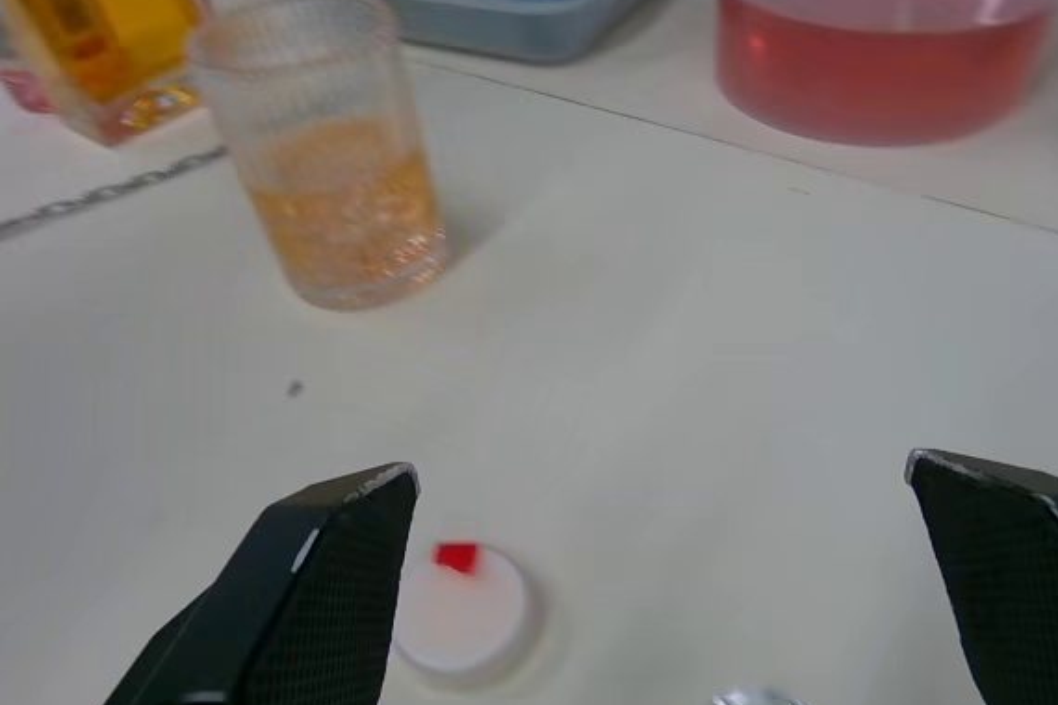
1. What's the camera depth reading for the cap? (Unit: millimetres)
approximately 184 mm
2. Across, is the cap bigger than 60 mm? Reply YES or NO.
NO
